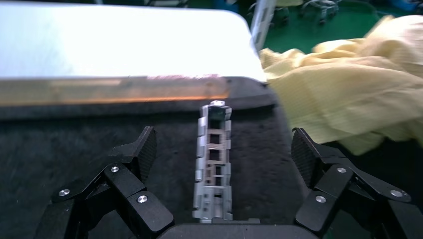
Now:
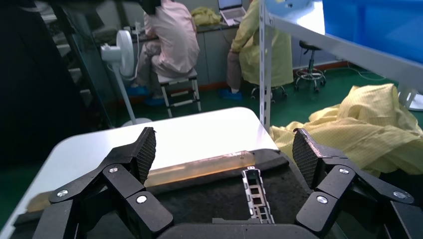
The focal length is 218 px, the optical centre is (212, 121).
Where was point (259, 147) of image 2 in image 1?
[240, 72]
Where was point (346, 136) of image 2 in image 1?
[365, 82]
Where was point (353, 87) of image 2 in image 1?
[389, 16]
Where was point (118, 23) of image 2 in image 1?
out of view
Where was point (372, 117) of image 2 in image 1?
[409, 63]
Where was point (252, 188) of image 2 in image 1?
[211, 134]
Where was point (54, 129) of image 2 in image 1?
out of view
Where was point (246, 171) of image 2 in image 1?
[210, 106]
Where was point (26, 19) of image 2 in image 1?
out of view
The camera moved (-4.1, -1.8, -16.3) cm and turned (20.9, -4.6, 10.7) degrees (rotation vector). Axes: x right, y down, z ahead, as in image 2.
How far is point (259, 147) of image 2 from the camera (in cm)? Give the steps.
Match in image 1: (240, 72)
Lens distortion: small
With the camera's turn undone = (240, 72) rotated by (-20.9, 4.6, -10.7) degrees = (255, 146)
Shift in x = 255 - 259 = -4 px, too small to triangulate
Depth by eye ≈ 52.7 cm
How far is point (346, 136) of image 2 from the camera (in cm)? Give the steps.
Match in image 1: (365, 82)
Lens distortion: small
With the camera's turn undone = (365, 82) rotated by (-20.9, 4.6, -10.7) degrees = (386, 131)
Shift in x = 386 - 346 = 40 px
Pixels from centre = 386 - 212 = 174 px
Depth = (focal length * move right - pixels from centre * move ahead) / shift = (218 * (-4.1) - 174 * (-16.3)) / 40 = (-893.8 - (-2836.2)) / 40 = 1942.4 / 40 = 48.6 cm
